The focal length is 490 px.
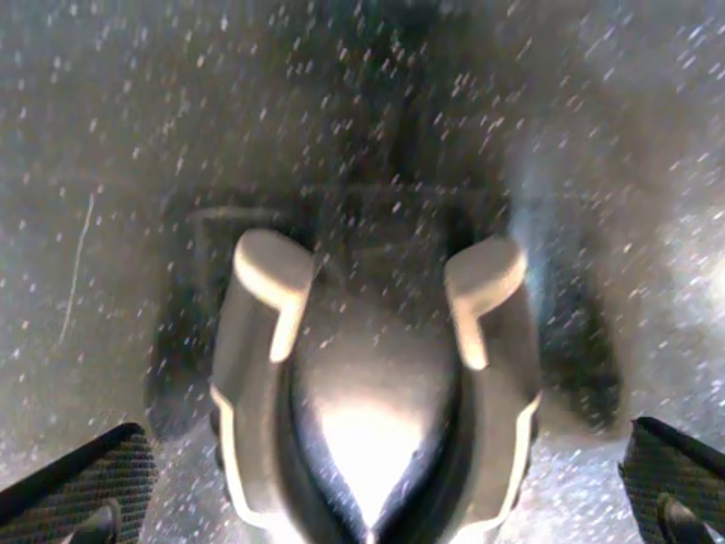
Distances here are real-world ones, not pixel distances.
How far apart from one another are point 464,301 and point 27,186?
74 millimetres

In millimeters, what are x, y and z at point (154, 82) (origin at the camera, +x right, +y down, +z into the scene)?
(-32, -29, 76)

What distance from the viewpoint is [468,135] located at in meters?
0.08

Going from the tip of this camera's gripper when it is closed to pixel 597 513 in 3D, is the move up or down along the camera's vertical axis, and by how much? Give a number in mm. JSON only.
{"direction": "down", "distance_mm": 20}

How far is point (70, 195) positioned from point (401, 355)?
64 mm

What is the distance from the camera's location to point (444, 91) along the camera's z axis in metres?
0.08

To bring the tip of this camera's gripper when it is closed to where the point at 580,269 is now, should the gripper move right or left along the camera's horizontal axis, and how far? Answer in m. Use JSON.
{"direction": "right", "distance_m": 0.037}

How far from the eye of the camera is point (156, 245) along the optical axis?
8.6 centimetres

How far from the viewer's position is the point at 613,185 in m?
0.08

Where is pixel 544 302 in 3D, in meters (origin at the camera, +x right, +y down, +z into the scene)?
(0.034, 0.006, 0.090)

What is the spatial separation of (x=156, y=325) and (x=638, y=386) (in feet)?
0.31

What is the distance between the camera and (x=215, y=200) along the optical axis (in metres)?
0.08

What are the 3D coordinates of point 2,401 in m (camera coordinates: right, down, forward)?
(-0.072, 0.026, 0.099)

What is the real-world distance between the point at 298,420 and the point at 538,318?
5.2 cm

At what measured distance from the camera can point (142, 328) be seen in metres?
0.09

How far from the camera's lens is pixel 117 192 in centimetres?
8.3

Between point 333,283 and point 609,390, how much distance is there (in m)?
0.06

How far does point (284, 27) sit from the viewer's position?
73 millimetres

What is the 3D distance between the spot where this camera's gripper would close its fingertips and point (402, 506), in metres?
0.02

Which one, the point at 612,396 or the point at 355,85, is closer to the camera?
the point at 355,85

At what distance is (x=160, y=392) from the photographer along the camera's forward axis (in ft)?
0.32

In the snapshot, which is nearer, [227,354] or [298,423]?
[227,354]

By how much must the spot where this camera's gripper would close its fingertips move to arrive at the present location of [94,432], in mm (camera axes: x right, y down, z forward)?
(-58, -3, 6)

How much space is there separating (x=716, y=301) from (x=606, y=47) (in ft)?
0.17
